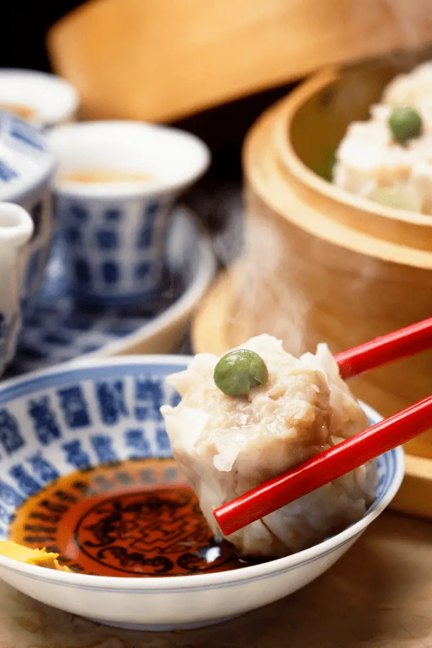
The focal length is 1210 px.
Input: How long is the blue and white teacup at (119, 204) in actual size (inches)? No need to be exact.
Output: 2
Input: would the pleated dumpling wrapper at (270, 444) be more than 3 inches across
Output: No.
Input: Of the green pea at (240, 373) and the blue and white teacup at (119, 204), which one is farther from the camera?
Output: blue and white teacup
